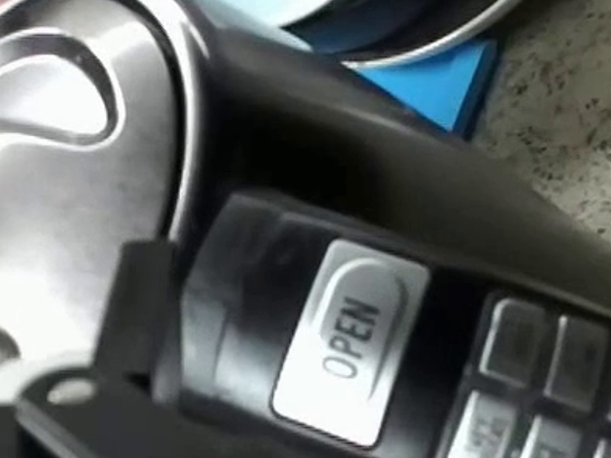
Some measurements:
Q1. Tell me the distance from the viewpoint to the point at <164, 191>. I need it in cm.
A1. 19.2 centimetres

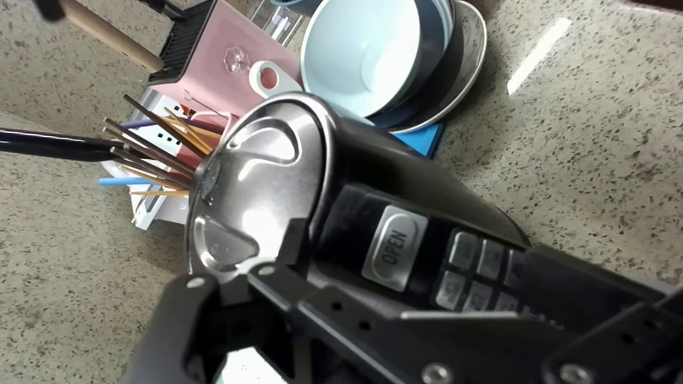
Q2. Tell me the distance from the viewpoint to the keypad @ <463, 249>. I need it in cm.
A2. 14.7 centimetres

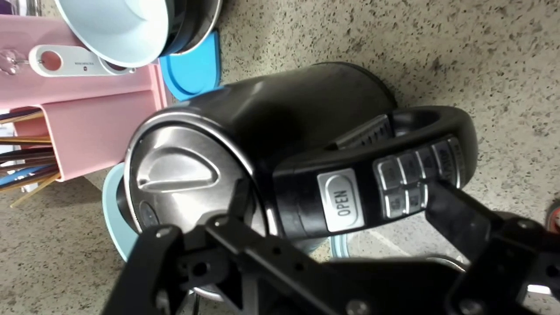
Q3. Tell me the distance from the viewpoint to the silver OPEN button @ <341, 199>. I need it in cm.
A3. 14.9 centimetres

